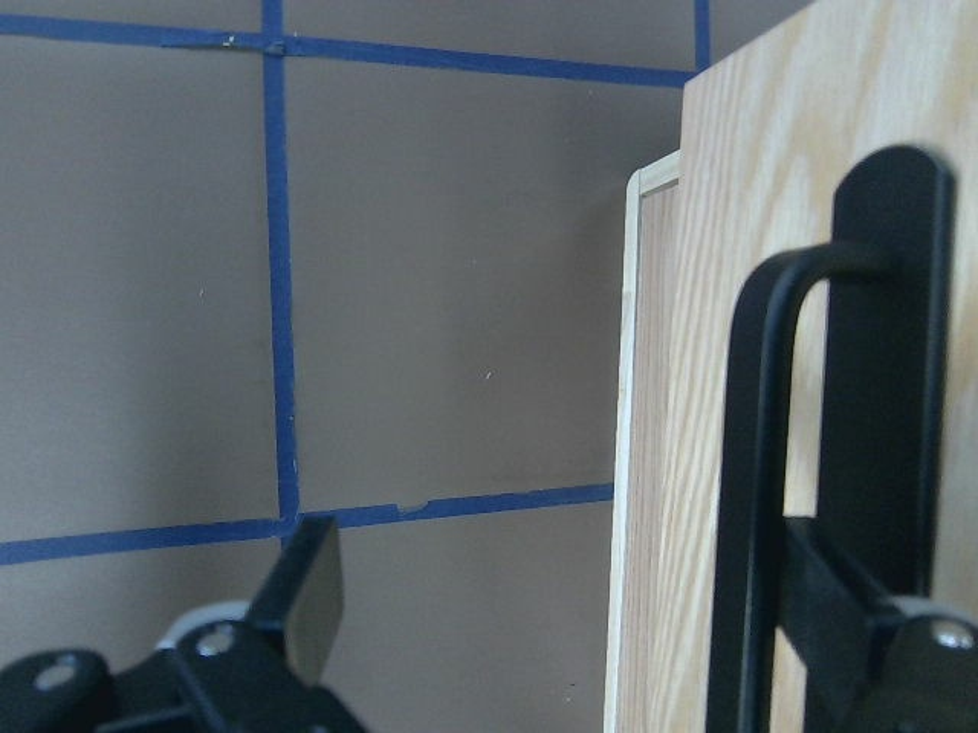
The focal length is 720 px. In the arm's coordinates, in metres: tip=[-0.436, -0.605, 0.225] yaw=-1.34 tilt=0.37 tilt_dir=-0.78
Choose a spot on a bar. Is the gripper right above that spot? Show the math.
Bar: at (749, 536)
Going straight down, the gripper lands at: (402, 435)
Gap right in the picture ~ 0.028 m
Gap up in the picture ~ 0.006 m, after correcting for the viewing angle (in raw pixels, the point is below the landing spot)
Picture right, in the arm's axes = (cos(yaw), sin(yaw)) = (cos(-1.34), sin(-1.34)) = (0.229, -0.973)
Picture up, in the arm's axes = (-sin(yaw), cos(yaw)) = (0.973, 0.229)
Move = gap right * picture right + gap up * picture up = 0.028 * (0.229, -0.973) + 0.006 * (0.973, 0.229) = (0.012, -0.026) m
Goal = tip + move = (-0.436, -0.605) + (0.012, -0.026) = (-0.424, -0.631) m
Distance to move = sqrt(0.012**2 + (-0.026)**2) = 0.029 m
Lined up (within 0.02 m)? 0.029 >= 0.02, so no
